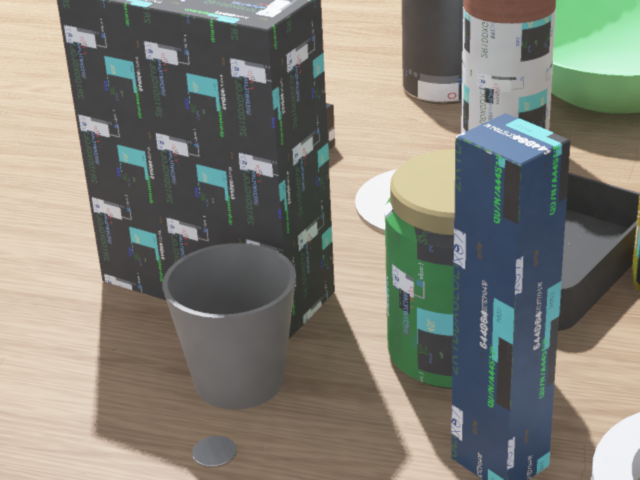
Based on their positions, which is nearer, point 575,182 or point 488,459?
point 488,459

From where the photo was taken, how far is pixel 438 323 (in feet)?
2.426

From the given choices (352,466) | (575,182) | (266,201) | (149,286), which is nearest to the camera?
(352,466)

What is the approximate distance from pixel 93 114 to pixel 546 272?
328 millimetres

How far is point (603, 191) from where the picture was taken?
2.984 feet

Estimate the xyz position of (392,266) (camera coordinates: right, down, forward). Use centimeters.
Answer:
(4.3, 1.6, 74.7)

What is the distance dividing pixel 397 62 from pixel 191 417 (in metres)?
0.522

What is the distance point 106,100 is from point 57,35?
50.5cm

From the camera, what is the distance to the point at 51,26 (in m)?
1.294

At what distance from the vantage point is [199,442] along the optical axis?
736 mm

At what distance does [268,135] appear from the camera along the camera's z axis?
745 mm

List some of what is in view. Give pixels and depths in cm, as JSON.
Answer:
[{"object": "cup", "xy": [239, 342], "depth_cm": 72.7}, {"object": "coin", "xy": [214, 451], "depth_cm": 72.9}]

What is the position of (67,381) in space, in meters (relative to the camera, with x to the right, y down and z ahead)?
(-0.158, 0.088, 0.794)

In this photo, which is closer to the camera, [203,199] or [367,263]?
[203,199]

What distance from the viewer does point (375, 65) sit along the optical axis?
3.860ft

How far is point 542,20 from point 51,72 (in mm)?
488

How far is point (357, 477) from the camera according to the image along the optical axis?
708mm

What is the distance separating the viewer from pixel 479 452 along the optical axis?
693 millimetres
